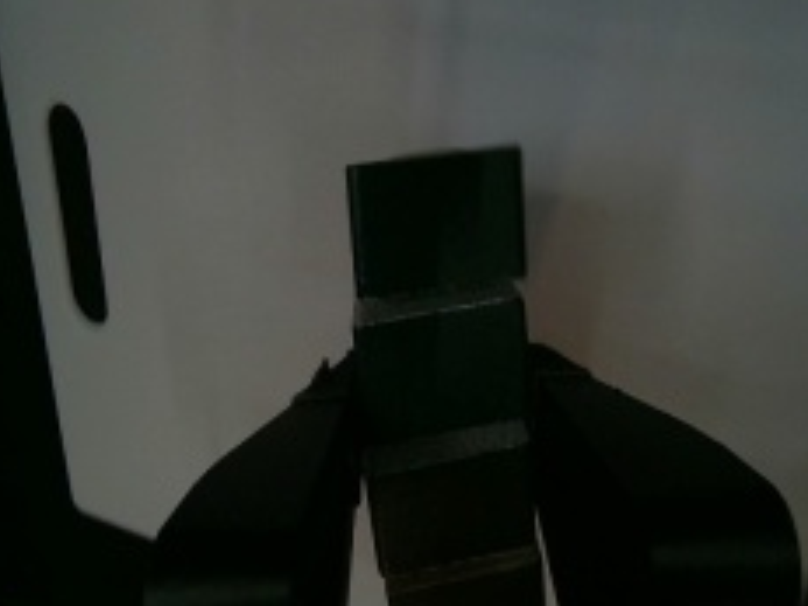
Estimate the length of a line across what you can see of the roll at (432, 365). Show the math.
Actual size ≈ 3.4 cm
Edges: (359, 375), (522, 354)
Size in the image = √((522 − 359)² + (375 − 354)²) = 164 px
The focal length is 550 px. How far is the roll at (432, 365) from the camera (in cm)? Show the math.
Distance from the camera = focal length × actual size / size in the image = 550 × 3.4 / 164 = 11.4 cm
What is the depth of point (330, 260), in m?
0.227
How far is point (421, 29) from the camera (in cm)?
19.3
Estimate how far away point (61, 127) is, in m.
0.251
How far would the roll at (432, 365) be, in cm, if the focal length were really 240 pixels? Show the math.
Distance from the camera = focal length × actual size / size in the image = 240 × 3.4 / 164 = 5.0 cm
